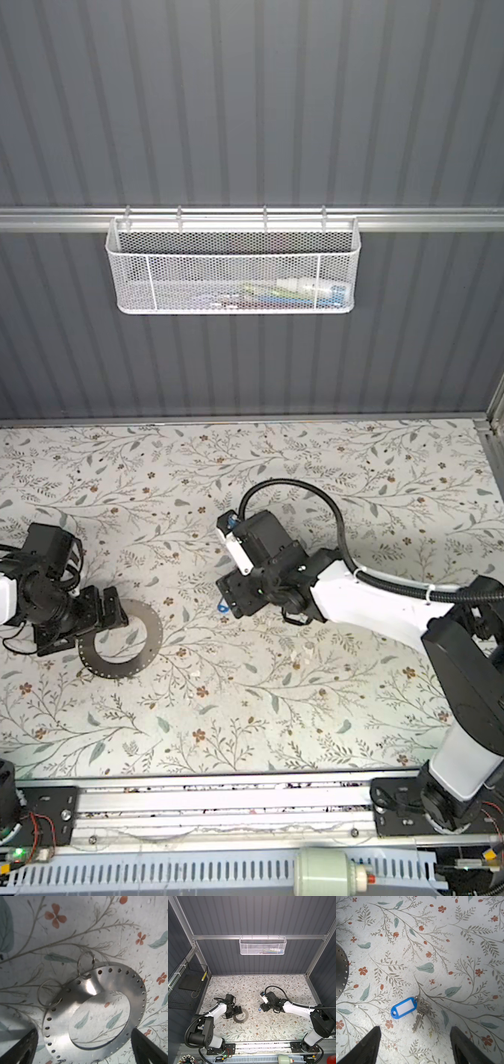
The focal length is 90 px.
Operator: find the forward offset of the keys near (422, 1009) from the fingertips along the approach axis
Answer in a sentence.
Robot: Measured along the approach axis, the fingertips are short of the keys near (422, 1009) by 2.4 inches.
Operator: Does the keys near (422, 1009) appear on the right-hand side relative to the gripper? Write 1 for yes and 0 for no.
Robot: 1
